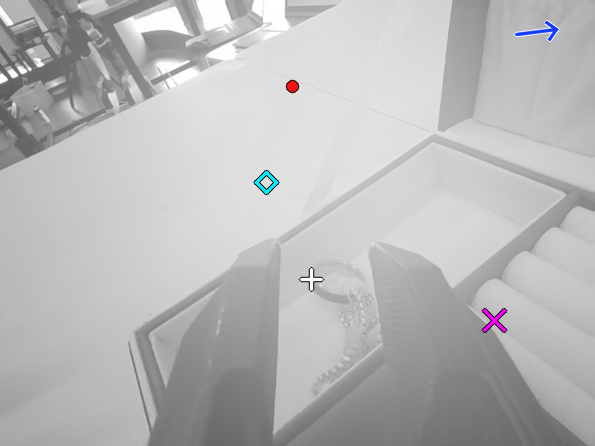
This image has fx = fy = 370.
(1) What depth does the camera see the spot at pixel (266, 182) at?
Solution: around 11.3 inches
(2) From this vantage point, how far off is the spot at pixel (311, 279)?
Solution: around 6.2 inches
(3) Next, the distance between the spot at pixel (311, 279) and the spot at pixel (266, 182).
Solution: around 5.6 inches
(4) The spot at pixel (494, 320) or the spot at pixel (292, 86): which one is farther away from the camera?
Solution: the spot at pixel (292, 86)
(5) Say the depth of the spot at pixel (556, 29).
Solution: around 5.3 inches
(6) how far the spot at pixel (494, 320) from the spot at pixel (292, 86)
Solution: around 14.3 inches
